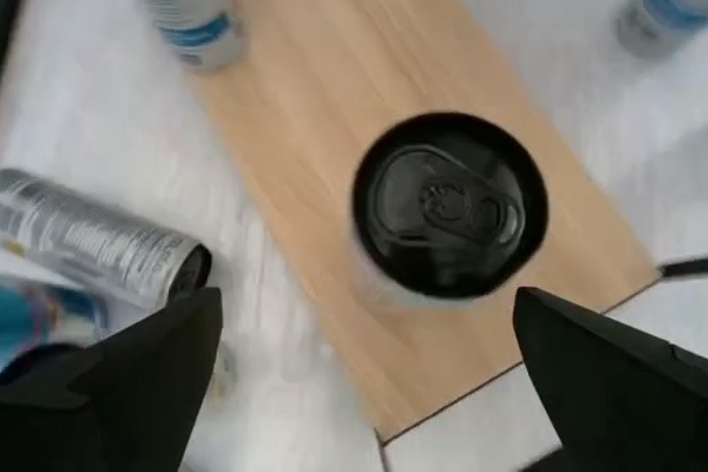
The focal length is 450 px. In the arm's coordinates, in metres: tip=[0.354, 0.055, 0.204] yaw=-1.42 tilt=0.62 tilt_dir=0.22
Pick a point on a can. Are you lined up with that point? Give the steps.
Can: at (138, 262)
Where the gripper would land if lowered vertically: (356, 331)
Error right in the picture ≈ -0.130 m
Error up in the picture ≈ 0.041 m
Picture right, in the arm's axes = (cos(yaw), sin(yaw)) = (cos(-1.42), sin(-1.42)) = (0.150, -0.989)
Picture up, in the arm's axes = (-sin(yaw), cos(yaw)) = (0.989, 0.150)
Move = error right × picture right + error up × picture up = -0.130 × (0.150, -0.989) + 0.041 × (0.989, 0.150) = (0.021, 0.135) m
New position = tip + move = (0.354, 0.055) + (0.021, 0.135) = (0.375, 0.190) m
Length of the move = √(0.021² + 0.135²) = 0.137 m
Lined up (within 0.02 m)? 0.137 ≥ 0.02, so no
